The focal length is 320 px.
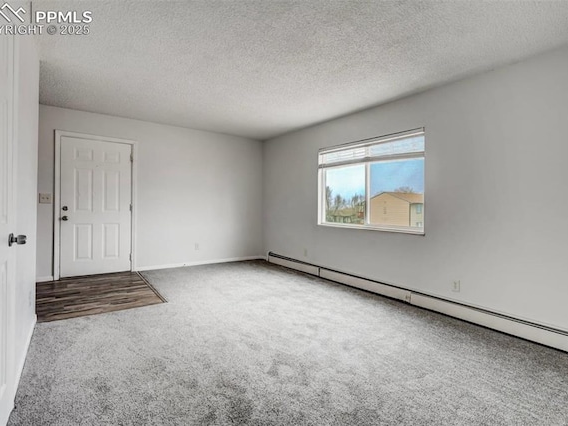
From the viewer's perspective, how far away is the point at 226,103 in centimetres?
418

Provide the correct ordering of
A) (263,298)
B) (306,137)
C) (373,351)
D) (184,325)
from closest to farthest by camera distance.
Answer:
1. (373,351)
2. (184,325)
3. (263,298)
4. (306,137)

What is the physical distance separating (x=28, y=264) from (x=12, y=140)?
1.20 meters

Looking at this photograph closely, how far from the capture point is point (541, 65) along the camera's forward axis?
2678mm

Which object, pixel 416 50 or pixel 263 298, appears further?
pixel 263 298

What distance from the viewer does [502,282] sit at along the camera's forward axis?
2.91 metres

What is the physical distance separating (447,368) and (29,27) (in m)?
3.90

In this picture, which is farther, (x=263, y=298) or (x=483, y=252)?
(x=263, y=298)

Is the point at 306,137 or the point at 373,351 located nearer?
the point at 373,351

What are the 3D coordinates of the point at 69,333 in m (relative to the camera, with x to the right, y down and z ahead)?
(-1.83, 1.03, 2.72)

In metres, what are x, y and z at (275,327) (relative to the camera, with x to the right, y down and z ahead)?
(-0.08, 1.05, 2.91)

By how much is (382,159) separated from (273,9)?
251cm

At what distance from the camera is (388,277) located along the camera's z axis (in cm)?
396

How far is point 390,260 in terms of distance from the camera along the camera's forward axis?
12.9ft

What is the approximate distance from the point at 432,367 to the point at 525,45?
263 cm

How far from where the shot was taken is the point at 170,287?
422 centimetres

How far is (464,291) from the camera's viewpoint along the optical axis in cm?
319

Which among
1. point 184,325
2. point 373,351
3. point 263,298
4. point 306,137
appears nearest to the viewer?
point 373,351

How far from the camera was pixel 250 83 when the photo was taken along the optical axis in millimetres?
3486

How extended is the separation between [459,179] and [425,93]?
3.52ft

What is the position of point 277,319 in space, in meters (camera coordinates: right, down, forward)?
(-0.06, 1.05, 3.11)

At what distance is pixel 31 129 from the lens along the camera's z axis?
2525 mm

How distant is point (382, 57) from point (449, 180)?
4.80 feet
